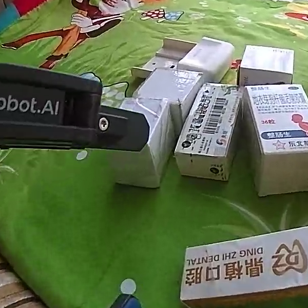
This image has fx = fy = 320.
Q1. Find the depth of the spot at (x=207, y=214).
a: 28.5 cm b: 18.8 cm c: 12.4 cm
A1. b

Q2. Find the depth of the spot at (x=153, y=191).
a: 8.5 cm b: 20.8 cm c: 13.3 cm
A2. b

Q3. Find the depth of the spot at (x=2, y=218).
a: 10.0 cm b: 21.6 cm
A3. b

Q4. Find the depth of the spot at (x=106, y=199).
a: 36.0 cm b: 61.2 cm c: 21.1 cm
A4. c

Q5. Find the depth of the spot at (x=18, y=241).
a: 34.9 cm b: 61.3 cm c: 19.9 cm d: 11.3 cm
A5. c

